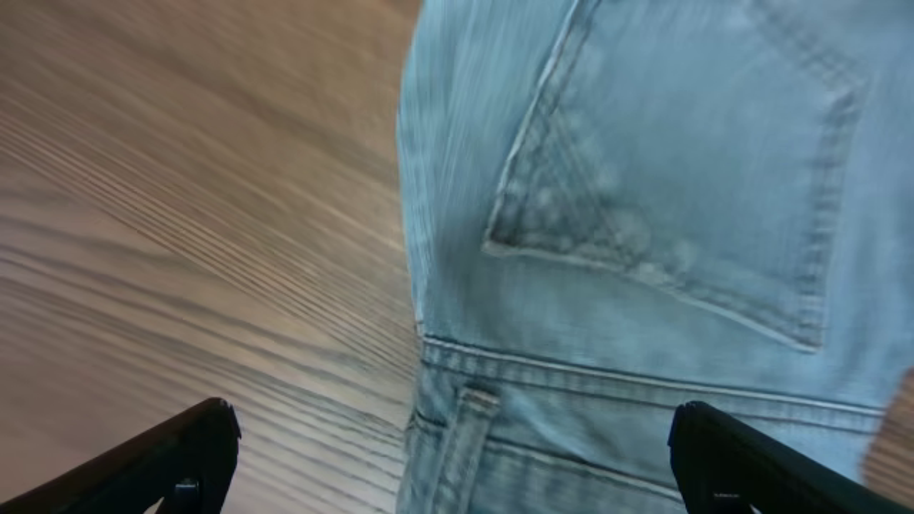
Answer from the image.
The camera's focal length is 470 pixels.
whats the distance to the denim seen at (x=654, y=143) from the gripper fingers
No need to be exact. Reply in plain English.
Measured from the fingertips, the denim seen at (x=654, y=143) is 164mm away.
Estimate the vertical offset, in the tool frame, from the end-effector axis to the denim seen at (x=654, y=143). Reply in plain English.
For the arm to point straight at the denim seen at (x=654, y=143), its up/down shift in the tool frame is 32mm up.
